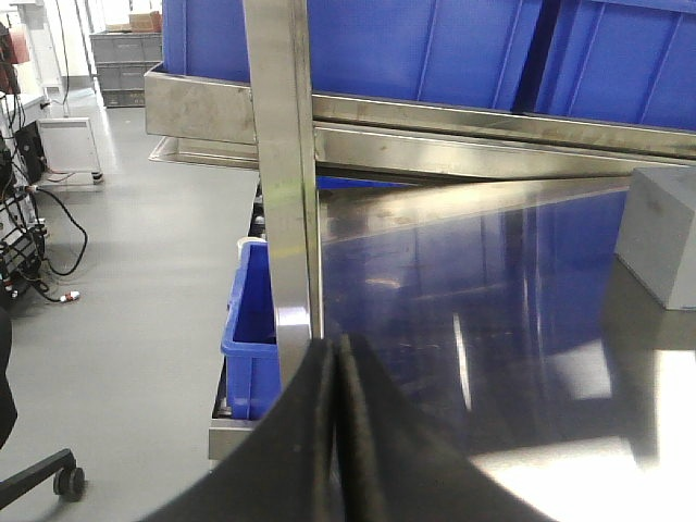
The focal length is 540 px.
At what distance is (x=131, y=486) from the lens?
1163 millimetres

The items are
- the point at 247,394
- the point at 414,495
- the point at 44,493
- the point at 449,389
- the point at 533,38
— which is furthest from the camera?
the point at 44,493

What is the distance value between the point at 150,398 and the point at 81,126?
1766mm

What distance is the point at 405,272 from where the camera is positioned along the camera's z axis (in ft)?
1.486

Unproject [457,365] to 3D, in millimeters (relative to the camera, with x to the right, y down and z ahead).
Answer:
(77, 80, 344)

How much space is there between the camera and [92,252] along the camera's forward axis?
6.987 ft

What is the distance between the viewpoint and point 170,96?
0.609 meters

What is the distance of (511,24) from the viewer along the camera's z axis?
63.7 centimetres

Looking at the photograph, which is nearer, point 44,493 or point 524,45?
point 524,45

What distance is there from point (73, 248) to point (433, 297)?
6.857 feet

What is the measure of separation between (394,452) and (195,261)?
6.763ft

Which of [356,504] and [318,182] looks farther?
[318,182]

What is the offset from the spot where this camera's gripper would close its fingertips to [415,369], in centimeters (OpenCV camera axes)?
(5.0, 5.2, 22.1)

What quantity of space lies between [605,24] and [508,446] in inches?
22.02

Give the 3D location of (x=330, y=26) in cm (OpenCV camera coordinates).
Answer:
(-0.8, -25.3, 63.5)

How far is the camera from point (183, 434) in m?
1.298

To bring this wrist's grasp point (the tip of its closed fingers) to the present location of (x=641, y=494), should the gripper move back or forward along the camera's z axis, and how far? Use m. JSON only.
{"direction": "forward", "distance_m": 0.133}

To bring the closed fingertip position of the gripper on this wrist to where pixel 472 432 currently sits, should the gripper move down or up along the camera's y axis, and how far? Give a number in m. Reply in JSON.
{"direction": "down", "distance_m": 0.073}

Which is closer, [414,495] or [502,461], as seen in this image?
[414,495]

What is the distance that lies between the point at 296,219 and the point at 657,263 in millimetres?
377

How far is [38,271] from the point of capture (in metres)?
1.922

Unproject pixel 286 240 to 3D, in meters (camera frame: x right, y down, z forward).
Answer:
(-0.062, 0.000, 0.656)

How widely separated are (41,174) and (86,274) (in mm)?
1023

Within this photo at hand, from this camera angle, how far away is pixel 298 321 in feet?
2.307

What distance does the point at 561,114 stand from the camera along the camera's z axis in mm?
697

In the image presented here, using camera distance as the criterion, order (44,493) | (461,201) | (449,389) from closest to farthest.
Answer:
1. (449,389)
2. (461,201)
3. (44,493)

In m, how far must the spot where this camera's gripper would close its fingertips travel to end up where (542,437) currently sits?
0.214
